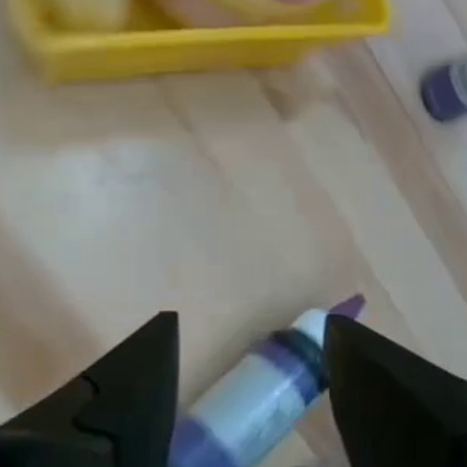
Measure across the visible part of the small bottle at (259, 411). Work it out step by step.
Physical span ≈ 3.3 cm
Opposite edges: (223, 375), (284, 435)
Span in the image = √((284 − 223)² + (435 − 375)²) = 86 px
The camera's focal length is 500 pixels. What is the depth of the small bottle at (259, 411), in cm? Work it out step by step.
Depth = focal length × physical span ÷ span in the image = 500 × 3.3 ÷ 86 = 19.2 cm
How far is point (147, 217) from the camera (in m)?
0.22
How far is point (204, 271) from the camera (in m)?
0.23
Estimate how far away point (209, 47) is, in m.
0.20
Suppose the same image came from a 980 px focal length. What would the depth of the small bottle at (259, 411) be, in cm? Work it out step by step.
Depth = focal length × physical span ÷ span in the image = 980 × 3.3 ÷ 86 = 37.6 cm
